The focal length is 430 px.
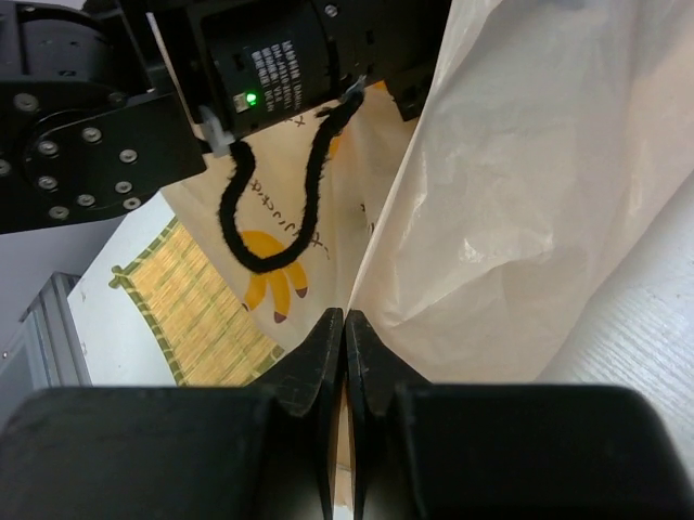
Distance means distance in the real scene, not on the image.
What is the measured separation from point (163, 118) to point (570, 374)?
0.735 ft

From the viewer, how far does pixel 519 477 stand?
0.093ft

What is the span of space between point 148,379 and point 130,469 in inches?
16.20

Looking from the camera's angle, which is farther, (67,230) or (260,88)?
(67,230)

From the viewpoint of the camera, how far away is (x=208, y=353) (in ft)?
1.157

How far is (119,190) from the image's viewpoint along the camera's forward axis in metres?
0.164

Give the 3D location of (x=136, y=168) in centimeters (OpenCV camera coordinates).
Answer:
(-7.9, -3.4, 16.2)

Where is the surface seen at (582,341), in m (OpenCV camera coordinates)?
(0.125, 0.044, 0.221)

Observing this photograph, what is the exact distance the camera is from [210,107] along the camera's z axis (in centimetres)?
17.0

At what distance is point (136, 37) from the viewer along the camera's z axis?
0.484ft

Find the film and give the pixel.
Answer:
(521,207)

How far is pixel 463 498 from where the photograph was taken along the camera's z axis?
0.028 metres

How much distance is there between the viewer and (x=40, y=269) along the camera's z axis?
1.790ft

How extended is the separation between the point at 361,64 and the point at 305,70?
2.9 centimetres

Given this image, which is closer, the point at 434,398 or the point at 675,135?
the point at 434,398

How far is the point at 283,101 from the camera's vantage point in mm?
176

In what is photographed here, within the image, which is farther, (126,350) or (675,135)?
(126,350)

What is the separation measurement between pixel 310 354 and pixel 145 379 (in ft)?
1.170
